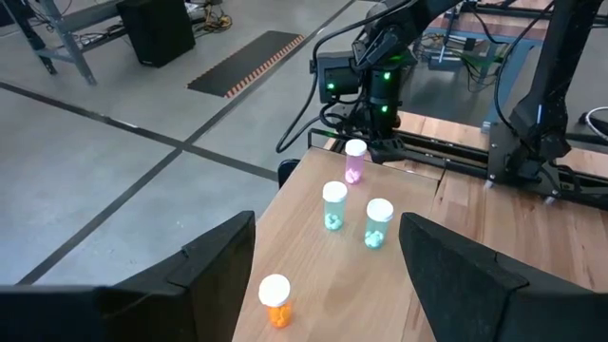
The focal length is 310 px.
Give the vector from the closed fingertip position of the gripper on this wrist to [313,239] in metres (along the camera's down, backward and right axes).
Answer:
(0.060, -0.256, -0.001)

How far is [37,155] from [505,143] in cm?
257.8

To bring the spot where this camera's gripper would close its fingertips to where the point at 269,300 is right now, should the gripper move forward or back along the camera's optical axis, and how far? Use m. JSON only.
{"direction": "forward", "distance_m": 0.146}

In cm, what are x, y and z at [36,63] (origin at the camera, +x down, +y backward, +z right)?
(-107.0, -295.4, -261.5)

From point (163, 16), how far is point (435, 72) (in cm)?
238.2

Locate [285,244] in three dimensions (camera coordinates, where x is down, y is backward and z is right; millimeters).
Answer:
(84, -363, -24)

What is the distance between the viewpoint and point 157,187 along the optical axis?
1767mm

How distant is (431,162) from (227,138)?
1642mm

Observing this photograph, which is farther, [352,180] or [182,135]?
[182,135]

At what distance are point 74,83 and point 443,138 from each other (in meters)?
3.145

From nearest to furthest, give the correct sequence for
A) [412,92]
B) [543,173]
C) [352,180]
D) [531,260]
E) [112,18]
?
1. [352,180]
2. [531,260]
3. [543,173]
4. [412,92]
5. [112,18]

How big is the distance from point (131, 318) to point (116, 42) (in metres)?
4.057

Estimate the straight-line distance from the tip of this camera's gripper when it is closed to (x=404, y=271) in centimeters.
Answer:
26.0

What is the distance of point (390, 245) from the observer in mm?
357

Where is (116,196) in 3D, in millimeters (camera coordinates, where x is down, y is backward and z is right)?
(129, -1727, -1072)

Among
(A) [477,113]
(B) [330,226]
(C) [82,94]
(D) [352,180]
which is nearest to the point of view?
(B) [330,226]

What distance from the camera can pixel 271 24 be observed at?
3.554m

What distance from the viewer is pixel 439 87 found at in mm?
2337

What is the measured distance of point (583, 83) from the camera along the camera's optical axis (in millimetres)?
2289

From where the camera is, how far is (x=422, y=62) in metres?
2.528

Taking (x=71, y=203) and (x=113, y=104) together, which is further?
(x=113, y=104)

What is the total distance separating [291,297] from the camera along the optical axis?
319 millimetres

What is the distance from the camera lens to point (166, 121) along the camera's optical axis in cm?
224.4

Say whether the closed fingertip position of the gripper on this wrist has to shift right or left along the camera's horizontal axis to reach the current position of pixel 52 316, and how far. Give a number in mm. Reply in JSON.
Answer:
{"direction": "left", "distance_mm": 39}

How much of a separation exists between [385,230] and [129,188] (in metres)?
1.809

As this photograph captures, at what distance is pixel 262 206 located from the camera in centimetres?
164.2

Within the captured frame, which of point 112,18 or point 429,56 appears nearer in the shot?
point 429,56
